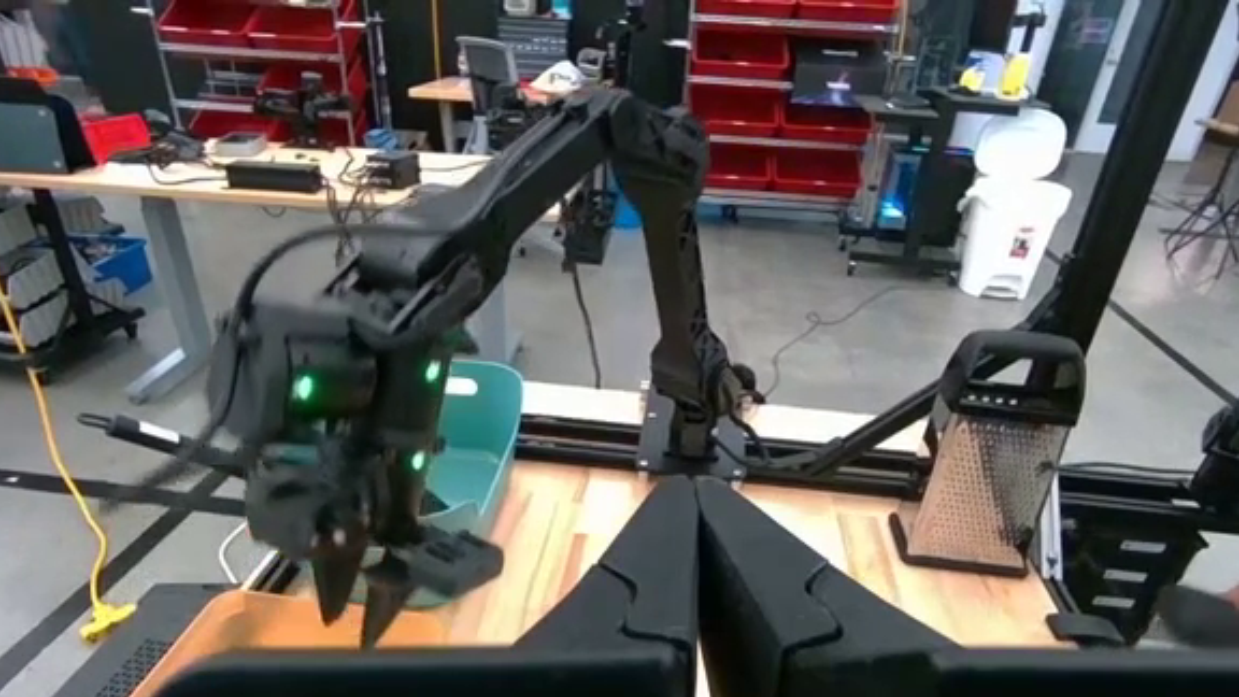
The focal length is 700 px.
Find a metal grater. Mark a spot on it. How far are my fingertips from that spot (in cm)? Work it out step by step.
Where the fingertips would meet: pixel (694, 515), depth ≈ 11.0 cm
Metal grater: pixel (999, 429), depth ≈ 63.6 cm
Ahead = object depth - fingertip depth = 63.6 - 11.0 = 52.6 cm
Right of the fingertips ≈ 32.9 cm
Down from the fingertips ≈ 1.4 cm
Straight-line distance = sqrt(ahead^2 + right^2 + down^2) = sqrt(52.6^2 + 32.9^2 + 1.4^2) = 62.1 cm
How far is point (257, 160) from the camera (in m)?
2.154
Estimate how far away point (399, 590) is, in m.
0.431
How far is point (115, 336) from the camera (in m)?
2.880
